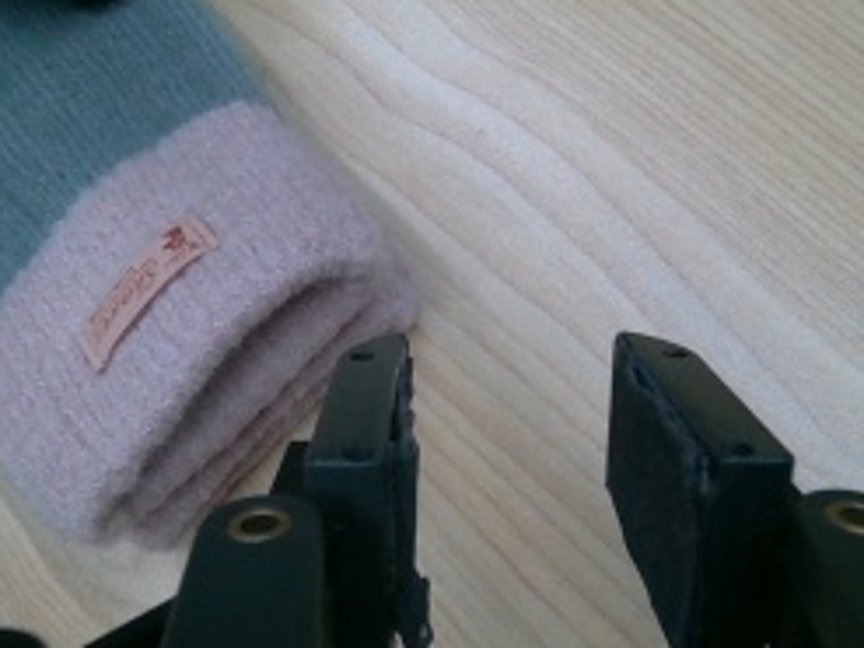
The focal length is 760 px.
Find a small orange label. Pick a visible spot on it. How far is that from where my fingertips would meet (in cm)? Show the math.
Where the fingertips would meet: pixel (506, 387), depth ≈ 11.2 cm
Small orange label: pixel (187, 239), depth ≈ 13.7 cm
Ahead = object depth − fingertip depth = 13.7 − 11.2 = 2.5 cm
Right of the fingertips ≈ -5.5 cm
Down from the fingertips ≈ -2.5 cm
Total distance = √(ahead² + right² + down²) = √(2.5² + (-5.5)² + (-2.5)²) = 6.5 cm
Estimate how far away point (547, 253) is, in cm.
17.5
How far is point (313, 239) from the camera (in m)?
0.135
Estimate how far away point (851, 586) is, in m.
0.060
